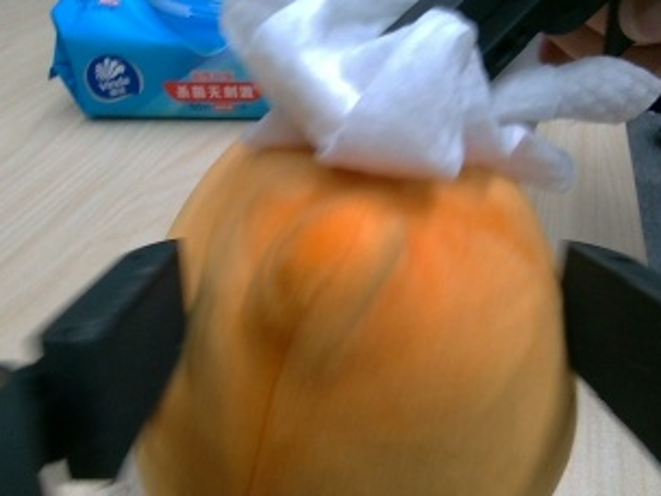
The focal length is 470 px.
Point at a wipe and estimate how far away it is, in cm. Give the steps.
Position in the image: (383, 98)
Edge pixels: (433, 176), (447, 9)
Size in pixels = sqrt((447 - 433)**2 + (176 - 9)**2) = 168 px
Real size ~ 2.6 cm
Depth = focal length * real size / size in pixels = 470 * 2.6 / 168 = 7.3 cm
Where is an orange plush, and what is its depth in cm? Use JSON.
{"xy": [370, 381], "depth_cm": 7.5}
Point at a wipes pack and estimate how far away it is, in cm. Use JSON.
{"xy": [146, 64], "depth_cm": 28.0}
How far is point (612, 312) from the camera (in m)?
0.075
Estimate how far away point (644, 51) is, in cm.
14.5
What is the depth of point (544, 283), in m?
0.081
